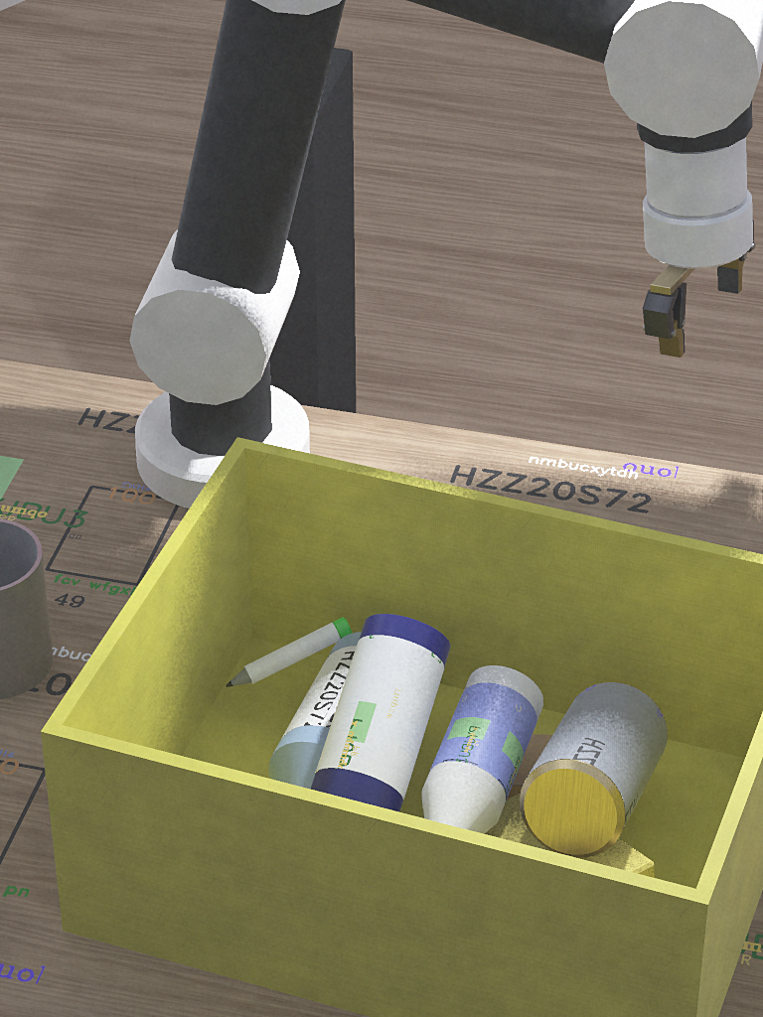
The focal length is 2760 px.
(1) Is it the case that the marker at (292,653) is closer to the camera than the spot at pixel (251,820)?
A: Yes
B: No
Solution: B
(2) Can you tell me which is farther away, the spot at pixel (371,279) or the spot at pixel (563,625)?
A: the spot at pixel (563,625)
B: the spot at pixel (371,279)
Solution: B
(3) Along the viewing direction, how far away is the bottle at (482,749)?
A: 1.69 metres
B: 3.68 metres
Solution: A
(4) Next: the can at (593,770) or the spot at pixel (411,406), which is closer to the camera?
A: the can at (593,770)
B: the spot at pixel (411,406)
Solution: A
